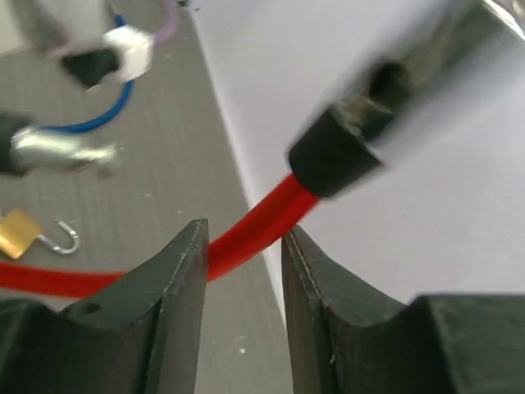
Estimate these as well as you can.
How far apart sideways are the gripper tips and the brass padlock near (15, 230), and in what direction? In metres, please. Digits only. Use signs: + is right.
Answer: -0.249
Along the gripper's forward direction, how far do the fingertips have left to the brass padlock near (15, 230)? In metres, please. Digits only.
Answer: 0.167
